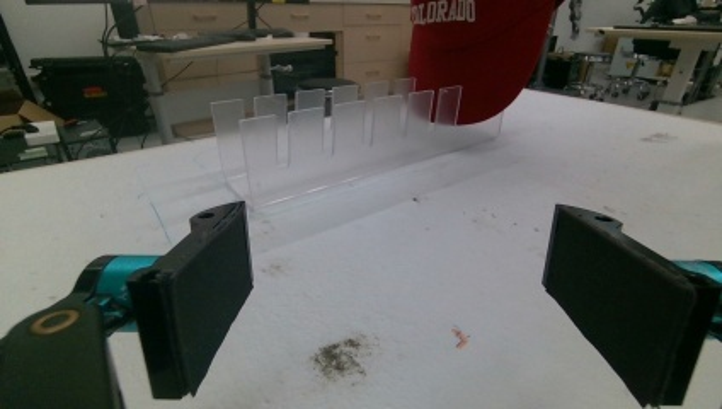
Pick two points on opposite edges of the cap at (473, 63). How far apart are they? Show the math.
Physical size ≈ 12.6 cm
Edges: (409, 63), (535, 63)
Size in the image = 535 - 409 = 126 px
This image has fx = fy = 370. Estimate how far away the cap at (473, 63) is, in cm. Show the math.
Depth = focal length × physical size / size in the image = 370 × 12.6 / 126 = 37.0 cm
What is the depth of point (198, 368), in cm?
7.0
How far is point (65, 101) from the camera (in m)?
2.115
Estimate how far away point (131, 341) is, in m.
0.170
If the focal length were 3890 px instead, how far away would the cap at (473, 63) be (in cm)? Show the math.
Depth = focal length × physical size / size in the image = 3890 × 12.6 / 126 = 389.0 cm
